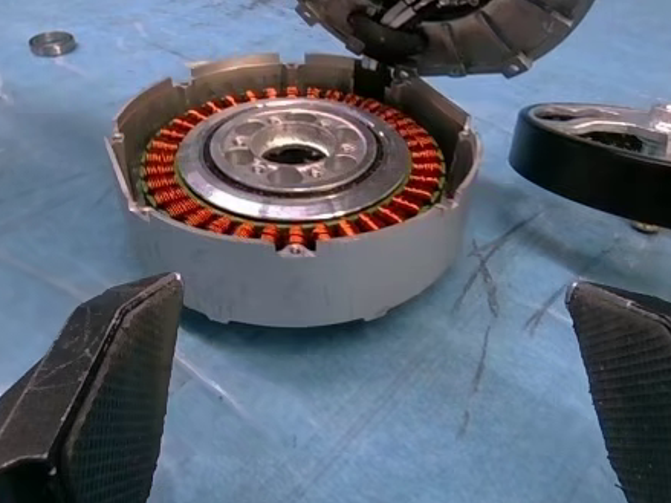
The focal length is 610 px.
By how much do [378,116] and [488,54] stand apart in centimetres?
3.4

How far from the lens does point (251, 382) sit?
133 millimetres

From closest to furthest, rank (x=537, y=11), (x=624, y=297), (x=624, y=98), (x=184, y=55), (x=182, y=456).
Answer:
(x=624, y=297) < (x=182, y=456) < (x=537, y=11) < (x=624, y=98) < (x=184, y=55)

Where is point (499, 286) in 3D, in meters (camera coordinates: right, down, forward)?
(0.042, 0.009, 0.159)

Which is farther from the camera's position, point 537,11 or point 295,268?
point 537,11

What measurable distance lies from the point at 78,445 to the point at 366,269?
0.077m

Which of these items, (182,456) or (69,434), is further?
(182,456)

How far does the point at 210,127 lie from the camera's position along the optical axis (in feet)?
0.543

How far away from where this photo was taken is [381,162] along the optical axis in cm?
15.5

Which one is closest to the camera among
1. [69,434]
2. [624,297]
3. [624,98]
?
[69,434]

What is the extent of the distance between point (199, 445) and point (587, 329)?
0.249 ft

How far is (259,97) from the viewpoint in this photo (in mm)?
187

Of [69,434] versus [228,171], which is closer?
[69,434]

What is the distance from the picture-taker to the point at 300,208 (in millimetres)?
140

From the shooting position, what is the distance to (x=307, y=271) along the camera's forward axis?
4.90 inches

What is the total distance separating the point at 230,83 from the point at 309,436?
11.4cm

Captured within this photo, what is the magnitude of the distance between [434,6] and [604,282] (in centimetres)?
8.6

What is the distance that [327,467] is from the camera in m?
0.119

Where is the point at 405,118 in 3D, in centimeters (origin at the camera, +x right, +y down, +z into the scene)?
(2.0, -3.9, 17.6)

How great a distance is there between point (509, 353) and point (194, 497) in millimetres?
76

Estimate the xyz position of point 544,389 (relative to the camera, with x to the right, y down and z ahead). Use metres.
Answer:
(0.045, 0.030, 0.134)

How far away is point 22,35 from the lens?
0.286 meters

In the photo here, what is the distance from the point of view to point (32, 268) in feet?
0.524
